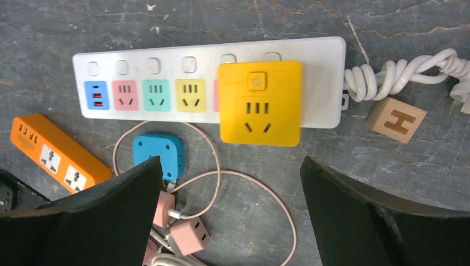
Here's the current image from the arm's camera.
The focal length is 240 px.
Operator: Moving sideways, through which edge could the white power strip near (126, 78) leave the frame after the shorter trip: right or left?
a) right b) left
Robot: b
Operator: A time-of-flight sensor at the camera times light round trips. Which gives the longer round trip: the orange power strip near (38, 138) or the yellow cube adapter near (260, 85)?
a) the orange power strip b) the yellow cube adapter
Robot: a
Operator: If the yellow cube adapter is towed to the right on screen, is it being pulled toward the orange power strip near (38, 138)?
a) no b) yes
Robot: a
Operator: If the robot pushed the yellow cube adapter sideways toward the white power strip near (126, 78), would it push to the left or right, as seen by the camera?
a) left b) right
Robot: a
